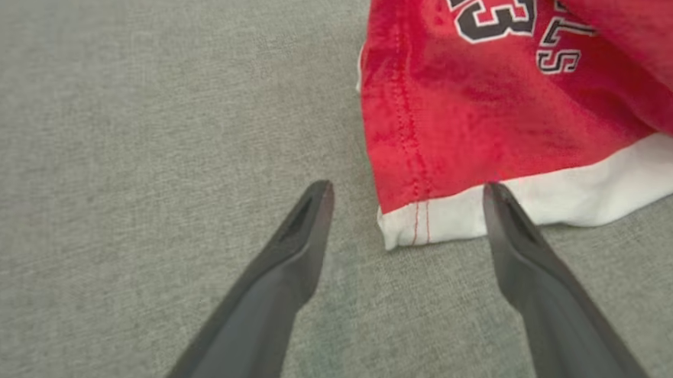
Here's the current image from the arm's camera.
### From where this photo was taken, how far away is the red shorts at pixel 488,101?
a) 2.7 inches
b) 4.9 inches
b) 4.9 inches

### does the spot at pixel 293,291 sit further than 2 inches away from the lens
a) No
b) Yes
b) Yes

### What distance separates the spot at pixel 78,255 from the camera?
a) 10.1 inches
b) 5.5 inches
b) 5.5 inches

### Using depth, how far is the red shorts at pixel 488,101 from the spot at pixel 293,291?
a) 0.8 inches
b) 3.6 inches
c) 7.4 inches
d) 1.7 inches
b) 3.6 inches

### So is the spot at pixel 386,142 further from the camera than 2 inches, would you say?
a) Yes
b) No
a) Yes

